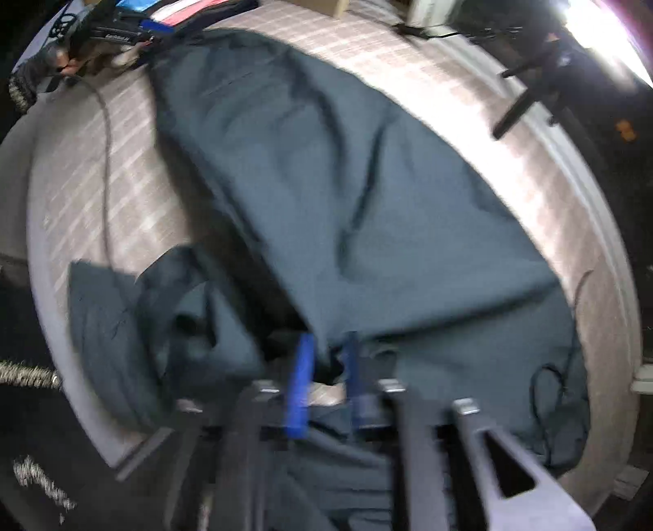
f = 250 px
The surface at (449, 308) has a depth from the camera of 19.1 centimeters.
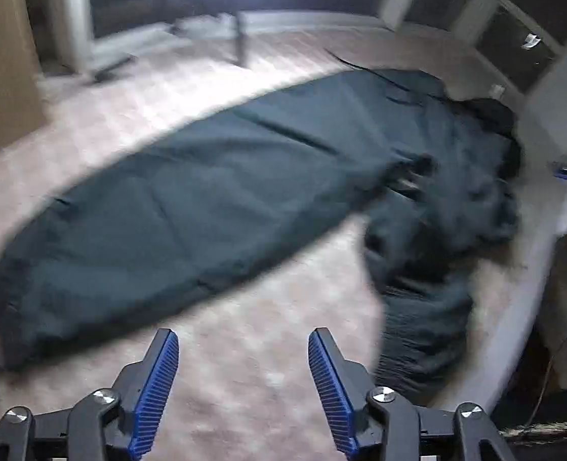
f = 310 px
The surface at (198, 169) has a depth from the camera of 32.8 centimeters.
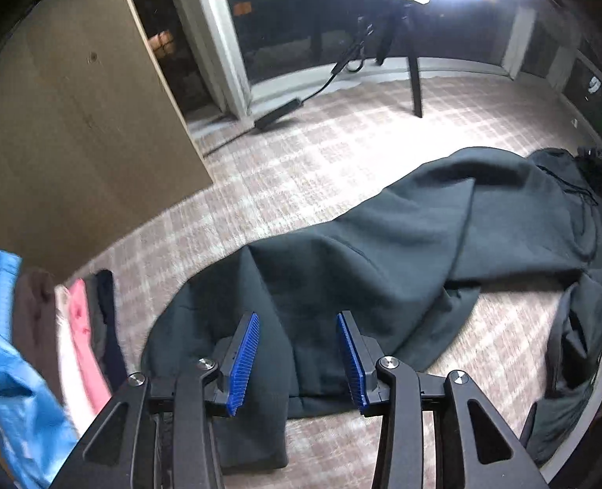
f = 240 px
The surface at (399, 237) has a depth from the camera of 19.4 centimeters.
